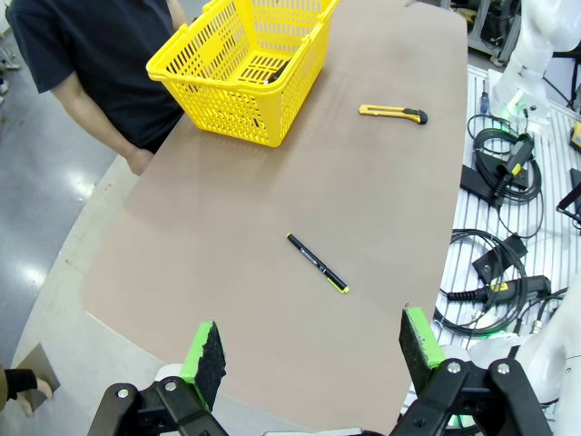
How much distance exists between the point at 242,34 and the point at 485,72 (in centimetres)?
80.4

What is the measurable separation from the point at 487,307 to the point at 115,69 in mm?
962

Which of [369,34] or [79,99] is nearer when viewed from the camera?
[79,99]

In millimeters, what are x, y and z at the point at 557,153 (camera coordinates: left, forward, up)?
(-810, 740, 201)

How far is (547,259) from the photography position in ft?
2.028

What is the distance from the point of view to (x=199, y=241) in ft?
1.810

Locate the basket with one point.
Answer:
[217,114]

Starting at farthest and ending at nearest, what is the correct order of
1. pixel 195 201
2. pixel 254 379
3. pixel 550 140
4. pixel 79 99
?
pixel 550 140
pixel 79 99
pixel 195 201
pixel 254 379

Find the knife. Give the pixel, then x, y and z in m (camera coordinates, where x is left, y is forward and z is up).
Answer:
[392,113], at (-0.213, 0.631, 0.222)

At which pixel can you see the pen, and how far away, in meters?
[318,263], 0.513 meters

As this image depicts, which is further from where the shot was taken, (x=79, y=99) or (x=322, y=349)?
(x=79, y=99)

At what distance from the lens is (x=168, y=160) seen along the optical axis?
632 millimetres

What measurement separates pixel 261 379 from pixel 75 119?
72.5 centimetres

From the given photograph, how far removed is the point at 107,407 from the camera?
8.0 cm

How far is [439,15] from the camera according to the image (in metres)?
0.819

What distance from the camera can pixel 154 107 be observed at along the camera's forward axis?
78.7 cm

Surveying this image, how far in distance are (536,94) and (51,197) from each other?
2.552 m

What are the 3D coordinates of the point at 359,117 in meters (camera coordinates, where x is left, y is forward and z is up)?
(-0.145, 0.642, 0.211)

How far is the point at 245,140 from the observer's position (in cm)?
63.6

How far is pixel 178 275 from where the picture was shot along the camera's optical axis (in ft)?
1.732
